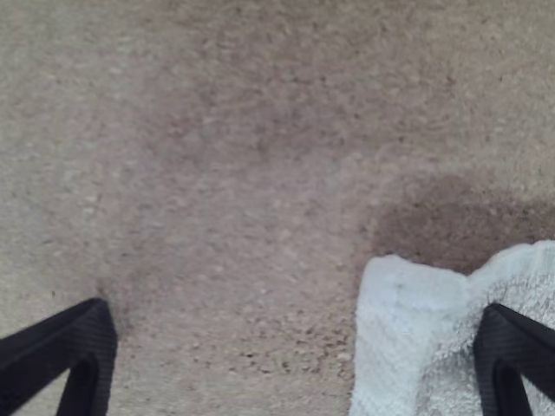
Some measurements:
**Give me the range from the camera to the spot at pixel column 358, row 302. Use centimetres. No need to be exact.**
About 10 cm.

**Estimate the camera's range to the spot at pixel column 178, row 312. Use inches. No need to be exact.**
About 4 in.

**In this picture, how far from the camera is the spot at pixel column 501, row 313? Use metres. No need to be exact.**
About 0.11 m.

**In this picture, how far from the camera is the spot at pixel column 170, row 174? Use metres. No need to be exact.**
About 0.09 m.

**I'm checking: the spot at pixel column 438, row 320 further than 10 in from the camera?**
No.

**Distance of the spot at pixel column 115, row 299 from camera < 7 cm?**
No.

